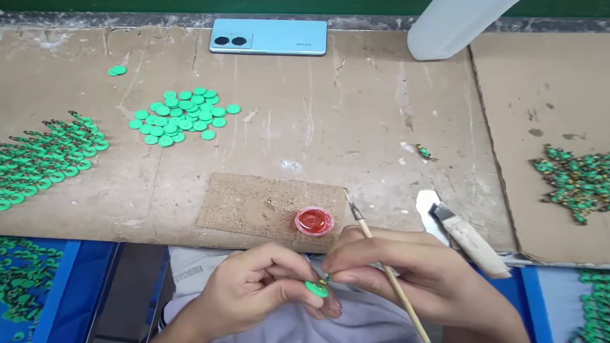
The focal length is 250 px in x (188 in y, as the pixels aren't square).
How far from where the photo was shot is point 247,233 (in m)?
0.278

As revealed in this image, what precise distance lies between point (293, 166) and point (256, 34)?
25.3 centimetres

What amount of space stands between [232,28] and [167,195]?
1.049 ft

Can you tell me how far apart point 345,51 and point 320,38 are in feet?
0.141

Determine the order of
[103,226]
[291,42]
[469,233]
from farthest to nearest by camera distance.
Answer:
[291,42]
[469,233]
[103,226]

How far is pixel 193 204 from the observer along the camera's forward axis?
27.8 centimetres

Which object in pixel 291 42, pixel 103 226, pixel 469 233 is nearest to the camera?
pixel 103 226

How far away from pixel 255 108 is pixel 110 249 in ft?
1.448

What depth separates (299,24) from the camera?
14.38 inches

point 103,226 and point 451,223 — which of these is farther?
point 451,223

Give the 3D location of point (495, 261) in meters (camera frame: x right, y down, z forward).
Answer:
(0.191, 0.123, 0.309)

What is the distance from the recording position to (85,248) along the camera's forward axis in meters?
0.345

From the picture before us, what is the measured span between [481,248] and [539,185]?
12.6cm

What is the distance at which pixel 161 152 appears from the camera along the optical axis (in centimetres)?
28.7

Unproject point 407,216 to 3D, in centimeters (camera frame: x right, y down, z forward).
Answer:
(11.2, 6.8, 31.9)

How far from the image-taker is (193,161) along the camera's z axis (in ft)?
0.957

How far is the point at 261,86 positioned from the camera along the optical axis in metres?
0.336

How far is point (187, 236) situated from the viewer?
26.7 cm

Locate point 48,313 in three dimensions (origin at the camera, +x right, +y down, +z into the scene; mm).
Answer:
(-371, 277, 299)

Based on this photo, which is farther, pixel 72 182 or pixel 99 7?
pixel 99 7

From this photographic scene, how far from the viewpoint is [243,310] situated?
0.183m

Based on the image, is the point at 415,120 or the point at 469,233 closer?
the point at 469,233

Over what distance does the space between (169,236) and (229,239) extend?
70mm
